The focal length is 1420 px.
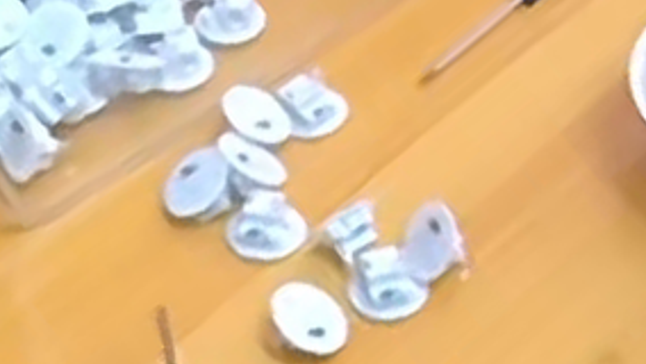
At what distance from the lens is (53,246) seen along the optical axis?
62.3 cm

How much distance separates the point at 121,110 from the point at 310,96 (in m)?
0.09

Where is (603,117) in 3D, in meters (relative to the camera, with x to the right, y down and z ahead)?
(0.128, -0.030, 0.641)

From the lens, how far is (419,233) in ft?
1.95

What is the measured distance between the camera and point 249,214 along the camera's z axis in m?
0.61

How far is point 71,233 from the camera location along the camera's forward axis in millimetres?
628

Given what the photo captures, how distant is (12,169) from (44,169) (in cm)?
1.3

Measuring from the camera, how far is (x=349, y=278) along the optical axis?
595 mm

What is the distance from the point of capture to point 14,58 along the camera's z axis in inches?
26.01

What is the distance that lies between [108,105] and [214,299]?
0.351ft

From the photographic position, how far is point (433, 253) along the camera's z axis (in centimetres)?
59.3

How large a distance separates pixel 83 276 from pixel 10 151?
0.07 metres

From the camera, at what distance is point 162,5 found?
2.286 feet

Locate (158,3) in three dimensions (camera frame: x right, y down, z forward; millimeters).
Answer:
(-78, -85, 697)

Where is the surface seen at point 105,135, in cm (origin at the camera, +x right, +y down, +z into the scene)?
(-9.7, -2.1, 65.7)

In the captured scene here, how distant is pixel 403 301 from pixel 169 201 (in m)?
0.11

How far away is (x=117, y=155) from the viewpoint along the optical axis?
65.3 centimetres
